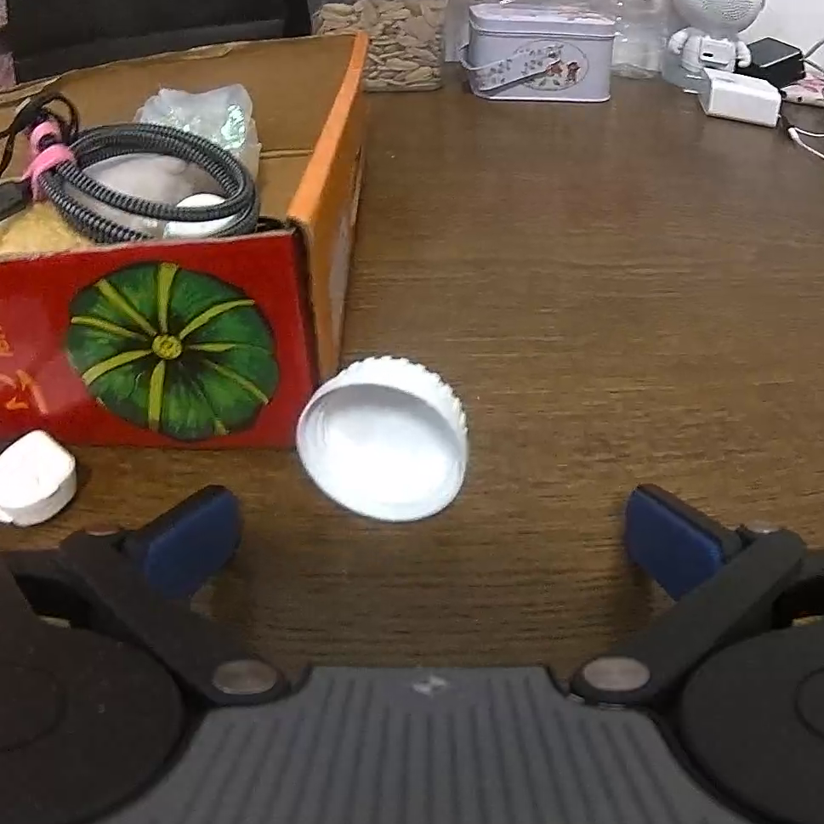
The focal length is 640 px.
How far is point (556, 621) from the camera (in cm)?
13.7
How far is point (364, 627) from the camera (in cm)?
13.6
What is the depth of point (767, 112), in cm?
42.1
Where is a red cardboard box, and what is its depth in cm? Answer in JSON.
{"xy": [159, 341], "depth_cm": 14.9}
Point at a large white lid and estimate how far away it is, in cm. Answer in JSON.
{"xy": [381, 437], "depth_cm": 15.0}
